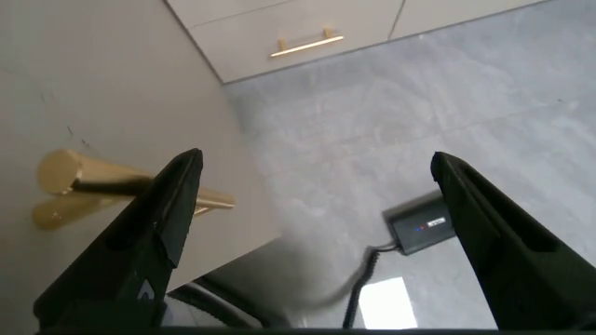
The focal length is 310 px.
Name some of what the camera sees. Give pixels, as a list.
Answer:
- cable [358,290]

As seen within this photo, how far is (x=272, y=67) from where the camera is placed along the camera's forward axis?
2.450ft

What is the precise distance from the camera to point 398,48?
84.1 cm

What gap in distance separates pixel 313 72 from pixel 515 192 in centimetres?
59.8

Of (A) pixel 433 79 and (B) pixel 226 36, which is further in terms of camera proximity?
(A) pixel 433 79

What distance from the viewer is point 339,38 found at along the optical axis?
66.2 cm

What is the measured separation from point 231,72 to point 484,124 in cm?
65.1

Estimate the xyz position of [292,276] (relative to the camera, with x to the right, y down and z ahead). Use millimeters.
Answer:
(-7, 275, 743)

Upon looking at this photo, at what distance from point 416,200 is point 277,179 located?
34.8cm

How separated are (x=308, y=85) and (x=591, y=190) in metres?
0.749

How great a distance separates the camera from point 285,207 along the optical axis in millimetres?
777

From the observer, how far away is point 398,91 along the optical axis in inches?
31.74

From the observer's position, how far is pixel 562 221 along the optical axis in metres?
0.728

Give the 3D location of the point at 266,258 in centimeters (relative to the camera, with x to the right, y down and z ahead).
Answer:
(-7.2, 23.4, 75.9)

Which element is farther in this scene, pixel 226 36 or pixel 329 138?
pixel 329 138

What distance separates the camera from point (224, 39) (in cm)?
59.8

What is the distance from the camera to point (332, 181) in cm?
77.4
